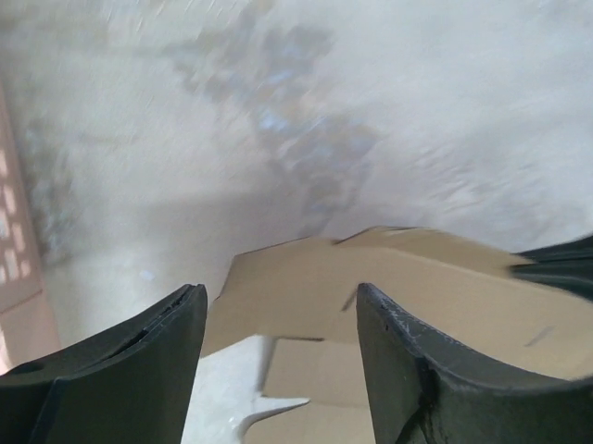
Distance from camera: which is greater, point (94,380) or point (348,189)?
point (348,189)
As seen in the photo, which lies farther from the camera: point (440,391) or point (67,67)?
point (67,67)
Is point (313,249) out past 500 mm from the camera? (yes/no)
No.
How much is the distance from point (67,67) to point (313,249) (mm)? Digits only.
190
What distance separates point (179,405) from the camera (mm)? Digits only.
116
